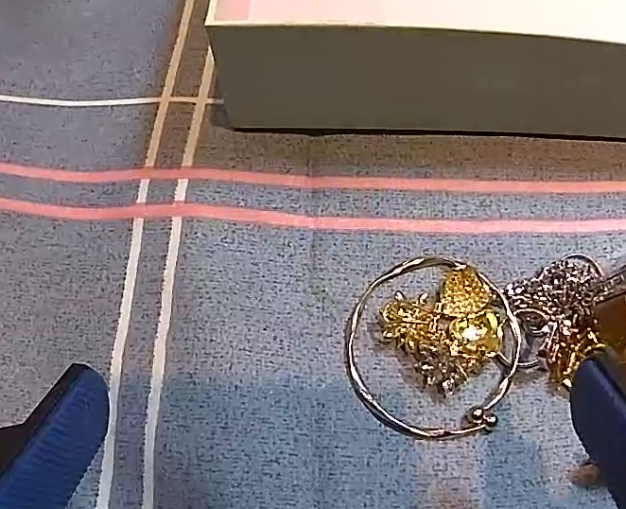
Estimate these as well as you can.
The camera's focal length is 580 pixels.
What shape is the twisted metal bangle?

Round, like a ring

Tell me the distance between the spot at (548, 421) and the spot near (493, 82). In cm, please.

10.2 cm

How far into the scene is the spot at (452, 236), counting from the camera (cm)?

17.8 cm

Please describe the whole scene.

Gold and silver-coloured jewellery, including a twisted bangle, lies on a blue-grey cloth with pink and whitish stripes. Part of a box with a grey side stands at the top of the view. Two dark blue gripper fingers reach in from the left and right edges.

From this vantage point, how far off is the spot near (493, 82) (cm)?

16.3 cm

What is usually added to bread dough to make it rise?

Yeast

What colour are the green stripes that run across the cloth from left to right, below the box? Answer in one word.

Pink

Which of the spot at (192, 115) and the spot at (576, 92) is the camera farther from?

the spot at (192, 115)

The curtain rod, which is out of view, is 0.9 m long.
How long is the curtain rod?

The curtain rod is 0.9 m long.

